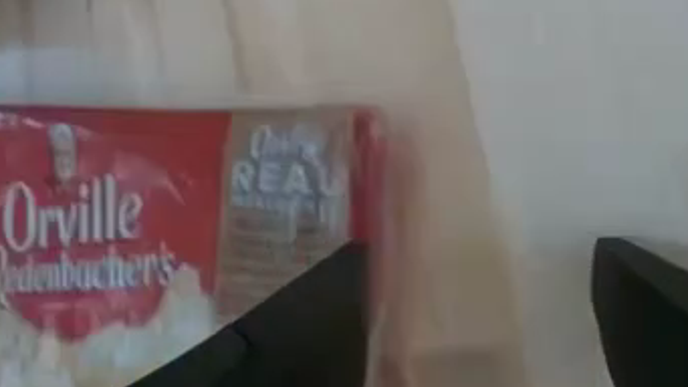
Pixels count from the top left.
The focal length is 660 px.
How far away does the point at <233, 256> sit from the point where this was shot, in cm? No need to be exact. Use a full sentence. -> The estimated depth of the point at <233, 256> from the camera is 13 centimeters.
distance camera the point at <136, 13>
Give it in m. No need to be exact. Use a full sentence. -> In this image, the depth of the point at <136, 13> is roughly 0.17 meters.
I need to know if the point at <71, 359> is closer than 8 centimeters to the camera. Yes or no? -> no
